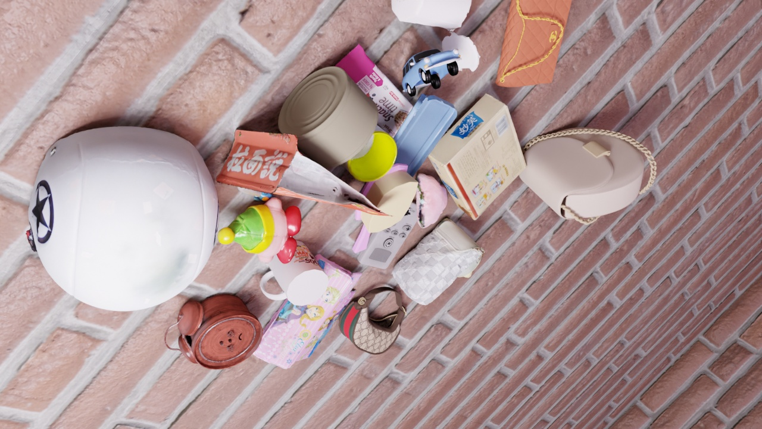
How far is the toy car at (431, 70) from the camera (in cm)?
82.6
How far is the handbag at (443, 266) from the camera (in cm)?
110.6
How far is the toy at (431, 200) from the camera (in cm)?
102.9
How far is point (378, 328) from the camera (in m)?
1.11
